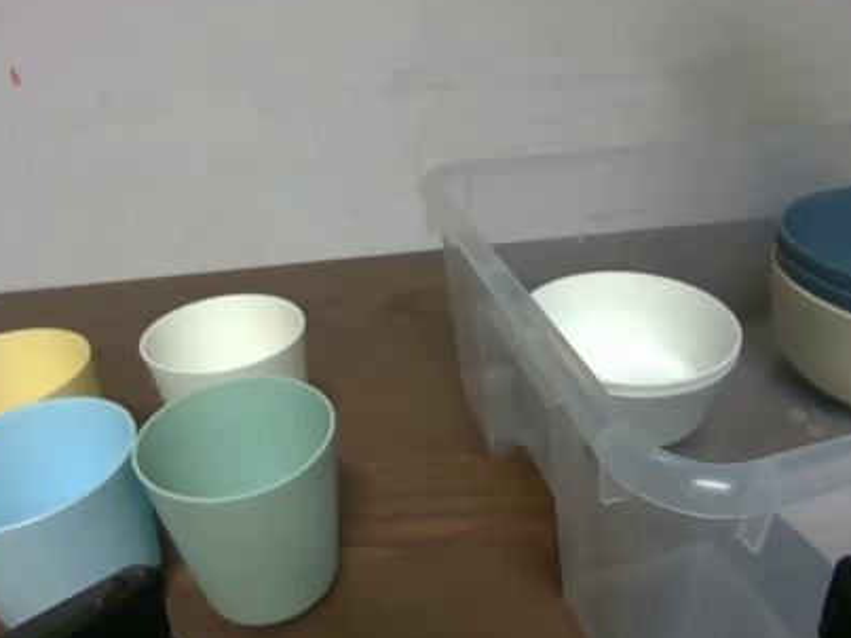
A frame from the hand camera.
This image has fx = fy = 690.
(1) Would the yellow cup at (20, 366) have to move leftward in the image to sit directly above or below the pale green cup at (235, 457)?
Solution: no
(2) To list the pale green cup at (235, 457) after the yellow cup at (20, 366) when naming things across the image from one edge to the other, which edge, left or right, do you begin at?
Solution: left
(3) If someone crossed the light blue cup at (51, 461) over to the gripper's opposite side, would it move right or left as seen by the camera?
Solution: right
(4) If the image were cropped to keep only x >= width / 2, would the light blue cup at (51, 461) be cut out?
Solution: yes
